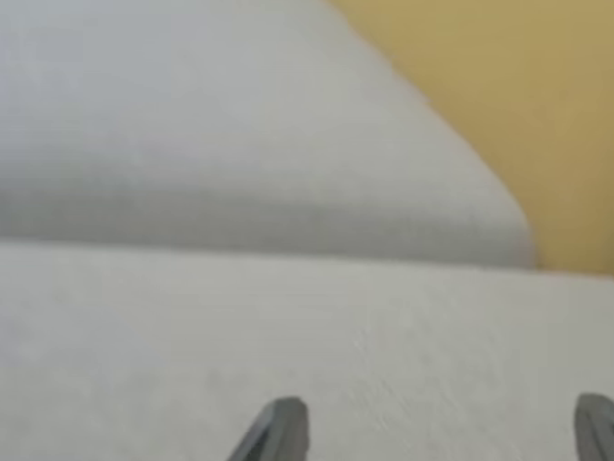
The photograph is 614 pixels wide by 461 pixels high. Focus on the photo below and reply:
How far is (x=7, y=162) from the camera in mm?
485

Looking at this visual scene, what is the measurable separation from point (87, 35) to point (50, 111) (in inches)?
5.58

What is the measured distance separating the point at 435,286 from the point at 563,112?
41.1cm

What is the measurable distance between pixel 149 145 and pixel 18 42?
0.487ft

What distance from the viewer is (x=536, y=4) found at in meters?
0.79

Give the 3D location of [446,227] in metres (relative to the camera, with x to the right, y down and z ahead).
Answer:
(0.126, -0.004, 0.614)

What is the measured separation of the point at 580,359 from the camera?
1.196 feet

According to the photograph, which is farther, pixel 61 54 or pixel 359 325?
pixel 61 54

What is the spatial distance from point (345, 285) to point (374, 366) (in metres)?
0.08

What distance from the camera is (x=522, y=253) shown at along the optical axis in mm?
676

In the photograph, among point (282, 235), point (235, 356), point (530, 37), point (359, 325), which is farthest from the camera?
point (530, 37)

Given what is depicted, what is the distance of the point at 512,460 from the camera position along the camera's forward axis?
267 millimetres

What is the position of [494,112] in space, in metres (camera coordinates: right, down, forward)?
(0.225, -0.142, 0.823)

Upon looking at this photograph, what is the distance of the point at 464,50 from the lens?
2.938ft

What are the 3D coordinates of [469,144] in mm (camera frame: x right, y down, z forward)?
(203, -108, 855)

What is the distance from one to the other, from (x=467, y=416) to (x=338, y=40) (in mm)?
740

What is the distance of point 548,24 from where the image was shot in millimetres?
765

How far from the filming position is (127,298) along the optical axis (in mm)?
311

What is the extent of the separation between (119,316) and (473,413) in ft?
0.52

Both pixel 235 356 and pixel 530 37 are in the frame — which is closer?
pixel 235 356

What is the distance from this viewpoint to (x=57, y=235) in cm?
49.0

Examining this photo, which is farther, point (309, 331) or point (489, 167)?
point (489, 167)

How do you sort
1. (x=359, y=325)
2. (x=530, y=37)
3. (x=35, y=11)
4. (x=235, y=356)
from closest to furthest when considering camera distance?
(x=235, y=356) < (x=359, y=325) < (x=35, y=11) < (x=530, y=37)
